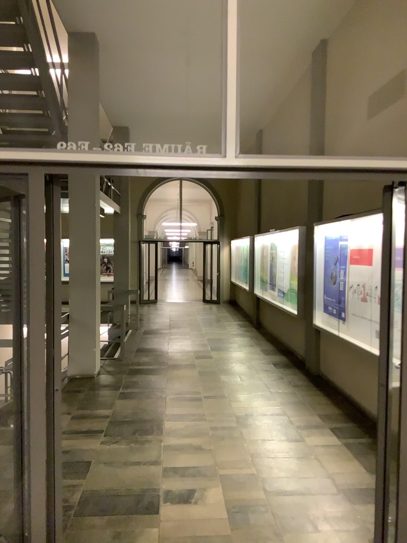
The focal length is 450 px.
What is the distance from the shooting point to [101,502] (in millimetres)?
3107

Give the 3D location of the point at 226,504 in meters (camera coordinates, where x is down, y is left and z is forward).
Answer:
(1.65, -0.17, 3.10)

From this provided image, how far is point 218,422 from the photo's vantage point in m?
4.58

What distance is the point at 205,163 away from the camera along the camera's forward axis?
6.57 feet

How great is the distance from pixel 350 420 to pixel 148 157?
3.90 metres

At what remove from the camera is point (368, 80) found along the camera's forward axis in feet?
15.7

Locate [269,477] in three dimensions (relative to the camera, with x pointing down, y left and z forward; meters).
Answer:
(1.65, -0.52, 3.50)

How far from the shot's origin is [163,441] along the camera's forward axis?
4.12 m

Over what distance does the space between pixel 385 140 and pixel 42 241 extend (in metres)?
3.78

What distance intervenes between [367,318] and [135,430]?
261 cm

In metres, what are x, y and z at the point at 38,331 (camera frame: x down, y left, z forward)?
(0.30, 0.76, 2.06)

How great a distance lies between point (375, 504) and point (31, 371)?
1.92 meters

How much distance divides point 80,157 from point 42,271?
22.1 inches

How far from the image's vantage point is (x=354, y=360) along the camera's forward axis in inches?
194

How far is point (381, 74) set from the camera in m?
4.59

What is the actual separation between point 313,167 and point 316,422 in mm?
3380

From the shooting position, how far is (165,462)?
372 cm

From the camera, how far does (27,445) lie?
77.6 inches
